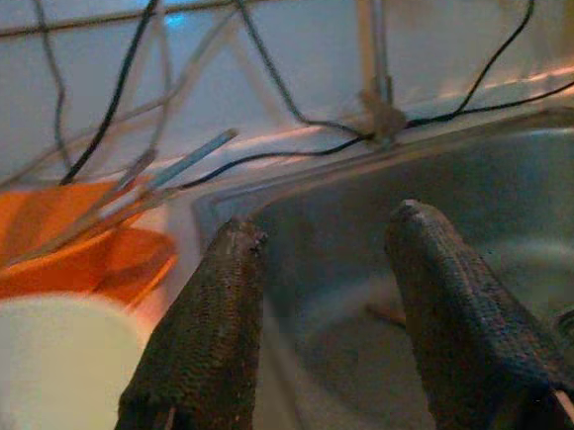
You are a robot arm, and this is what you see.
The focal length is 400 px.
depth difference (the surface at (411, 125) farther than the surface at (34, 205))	202 mm.
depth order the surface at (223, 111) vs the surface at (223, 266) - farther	The surface at (223, 111).
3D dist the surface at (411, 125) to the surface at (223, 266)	538 mm.
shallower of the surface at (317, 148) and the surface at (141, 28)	The surface at (141, 28).
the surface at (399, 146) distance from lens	511 mm.
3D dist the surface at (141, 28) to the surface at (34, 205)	189 mm.
